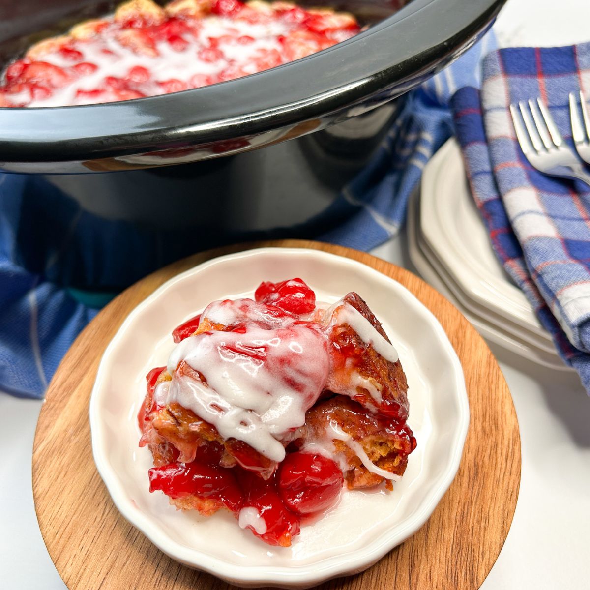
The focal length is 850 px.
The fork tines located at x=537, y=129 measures 2.4 centimetres across.
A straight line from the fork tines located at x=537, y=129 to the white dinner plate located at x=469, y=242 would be 8.4 centimetres long.
